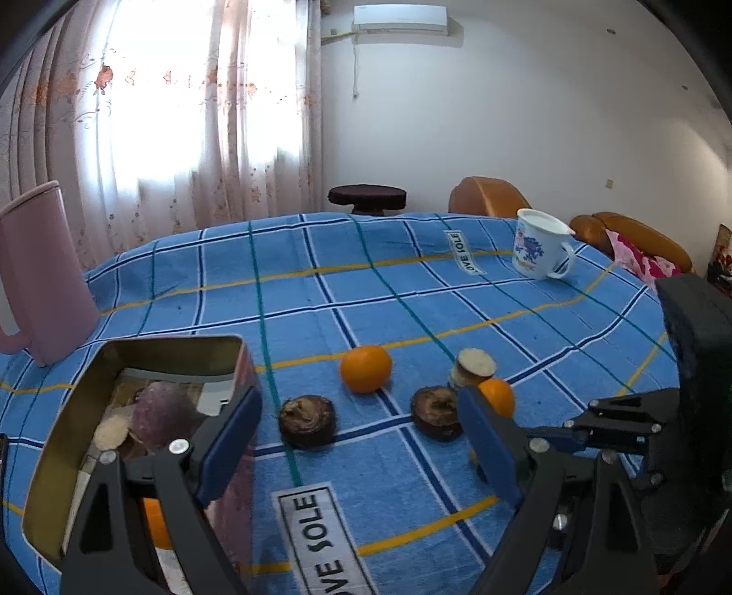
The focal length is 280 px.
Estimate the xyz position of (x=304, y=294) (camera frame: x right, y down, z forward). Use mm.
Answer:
(-63, -22, 324)

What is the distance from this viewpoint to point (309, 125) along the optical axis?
187.9 centimetres

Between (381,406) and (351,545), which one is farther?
(381,406)

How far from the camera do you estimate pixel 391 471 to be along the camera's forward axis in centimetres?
15.2

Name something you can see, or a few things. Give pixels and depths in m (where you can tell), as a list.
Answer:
- purple fruit (160,412): 0.128 m
- pink pitcher (44,275)
- white mug (540,250): 0.361 m
- metal tin (137,348): 0.183 m
- blue checked cloth (412,298): 0.323 m

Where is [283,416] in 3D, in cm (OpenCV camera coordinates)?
(-4.7, 6.6, 16.6)

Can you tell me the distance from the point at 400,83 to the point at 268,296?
2.495m

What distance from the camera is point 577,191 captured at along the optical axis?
73.66 inches

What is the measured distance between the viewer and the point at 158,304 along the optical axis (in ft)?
0.982

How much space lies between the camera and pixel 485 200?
1.201 m

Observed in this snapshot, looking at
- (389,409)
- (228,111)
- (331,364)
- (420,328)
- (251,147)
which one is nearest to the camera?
(389,409)

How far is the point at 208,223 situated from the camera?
1197mm

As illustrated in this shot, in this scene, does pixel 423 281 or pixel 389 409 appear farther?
pixel 423 281

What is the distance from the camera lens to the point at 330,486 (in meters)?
0.142

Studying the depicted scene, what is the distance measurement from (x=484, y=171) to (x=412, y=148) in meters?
0.662

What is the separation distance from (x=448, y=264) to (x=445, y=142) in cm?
221.6

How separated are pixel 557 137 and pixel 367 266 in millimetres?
2698

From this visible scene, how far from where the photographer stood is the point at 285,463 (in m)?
0.154
